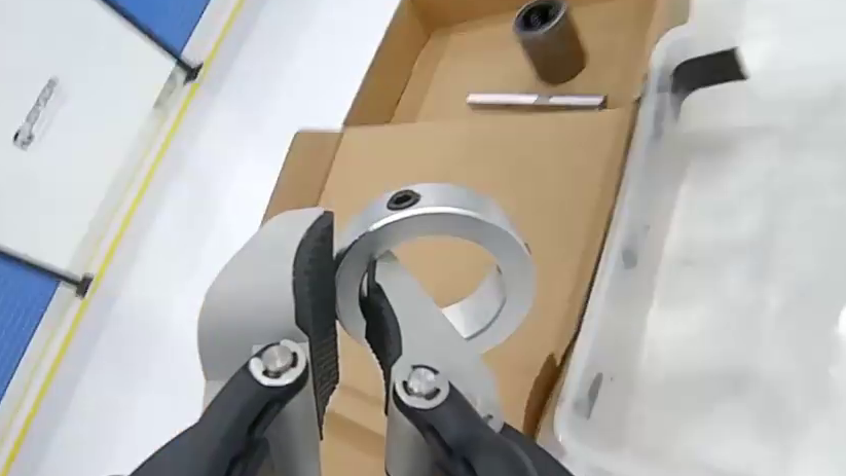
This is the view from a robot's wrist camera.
What is the depth value of the cardboard box at (553,170)? Report lengths in inches. Answer: 15.3
Tell me how far it is between the cardboard box at (553,170) and the small dark cylinder at (544,27). Report lengths in inches. Answer: 6.0
Check the length of the small dark cylinder. Report lengths in inches. Answer: 3.3
